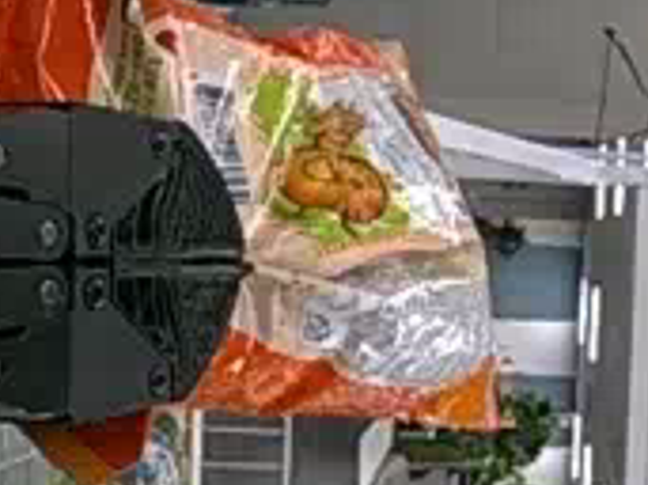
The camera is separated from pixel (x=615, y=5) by 213 centimeters.
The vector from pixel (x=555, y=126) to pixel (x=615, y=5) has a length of 39 centimeters.
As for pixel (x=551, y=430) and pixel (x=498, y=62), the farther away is pixel (x=551, y=430).
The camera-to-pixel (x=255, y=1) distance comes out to 185 centimeters.
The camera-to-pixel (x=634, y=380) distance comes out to 55 centimeters.
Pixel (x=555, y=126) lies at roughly 235 centimeters from the camera.
